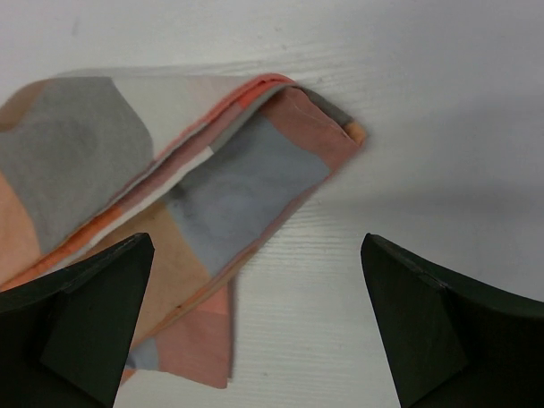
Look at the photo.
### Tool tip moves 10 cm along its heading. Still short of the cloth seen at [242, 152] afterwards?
no

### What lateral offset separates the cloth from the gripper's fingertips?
0.8 cm to the left

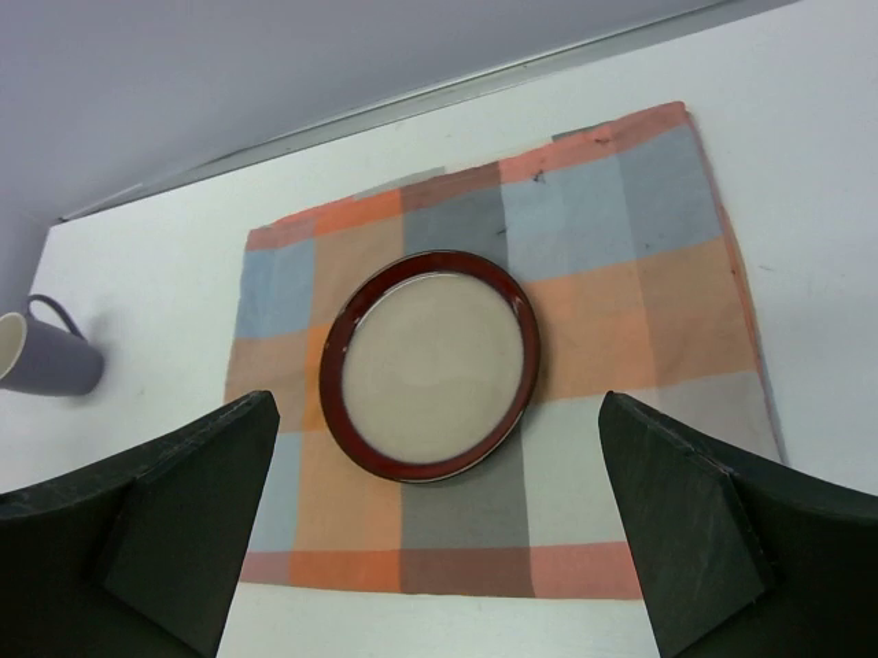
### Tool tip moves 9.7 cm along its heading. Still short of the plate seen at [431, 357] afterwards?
yes

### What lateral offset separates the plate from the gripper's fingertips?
0.4 cm to the left

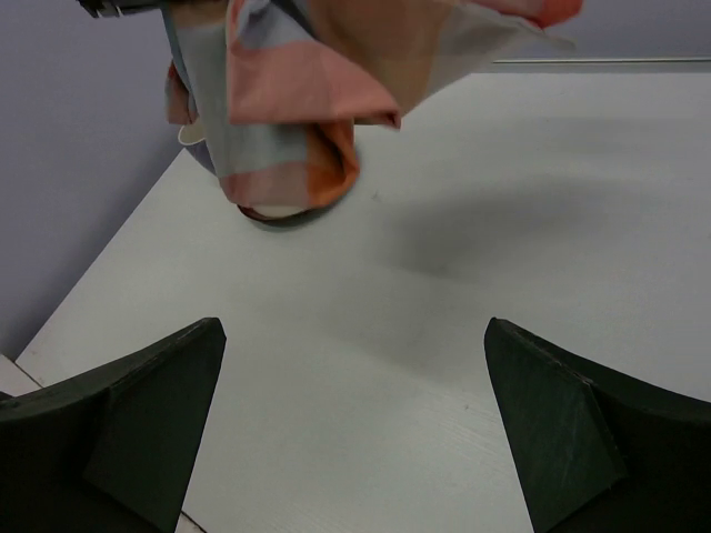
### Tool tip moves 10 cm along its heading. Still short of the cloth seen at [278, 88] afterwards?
yes

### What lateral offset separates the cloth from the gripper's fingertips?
4.9 cm to the left

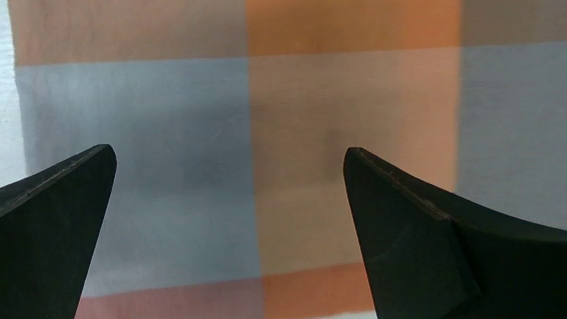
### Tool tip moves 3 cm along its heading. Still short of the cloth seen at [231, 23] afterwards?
yes

